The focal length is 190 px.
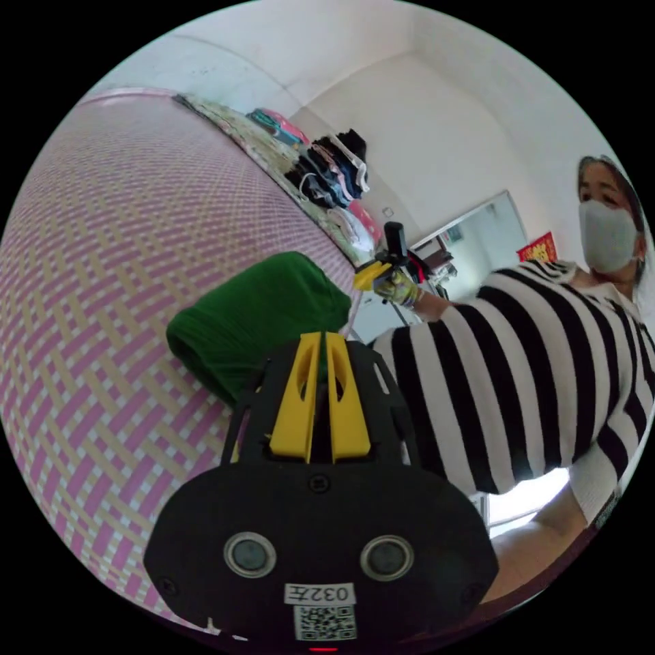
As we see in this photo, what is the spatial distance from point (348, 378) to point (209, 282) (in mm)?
256

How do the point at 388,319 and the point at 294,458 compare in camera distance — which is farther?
the point at 388,319

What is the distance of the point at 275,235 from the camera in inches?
17.21

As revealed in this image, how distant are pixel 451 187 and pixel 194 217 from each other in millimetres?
2075

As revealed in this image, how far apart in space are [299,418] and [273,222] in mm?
539

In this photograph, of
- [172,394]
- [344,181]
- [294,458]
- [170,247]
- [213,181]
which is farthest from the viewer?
[344,181]

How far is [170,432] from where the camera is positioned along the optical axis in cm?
13.0

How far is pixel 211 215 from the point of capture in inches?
11.59

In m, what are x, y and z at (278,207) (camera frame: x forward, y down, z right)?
(0.530, -0.411, -0.165)

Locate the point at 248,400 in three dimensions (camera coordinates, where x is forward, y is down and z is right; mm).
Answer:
(75, 28, -35)

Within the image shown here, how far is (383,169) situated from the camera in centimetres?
134.8

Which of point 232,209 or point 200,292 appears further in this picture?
point 232,209

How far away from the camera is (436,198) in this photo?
1.367 metres

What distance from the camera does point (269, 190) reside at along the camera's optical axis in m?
0.550

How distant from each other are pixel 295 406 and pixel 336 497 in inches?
1.59

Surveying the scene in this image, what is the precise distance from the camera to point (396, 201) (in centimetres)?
150.9

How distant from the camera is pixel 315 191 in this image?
0.693 metres

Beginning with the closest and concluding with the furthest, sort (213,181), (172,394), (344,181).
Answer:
(172,394), (213,181), (344,181)

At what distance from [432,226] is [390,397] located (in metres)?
2.054

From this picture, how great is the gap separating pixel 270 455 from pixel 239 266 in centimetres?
32.1

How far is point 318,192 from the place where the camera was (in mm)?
700

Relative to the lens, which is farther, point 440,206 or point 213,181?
point 440,206

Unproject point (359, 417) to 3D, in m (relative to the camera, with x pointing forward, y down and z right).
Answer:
(0.071, 0.033, 0.012)
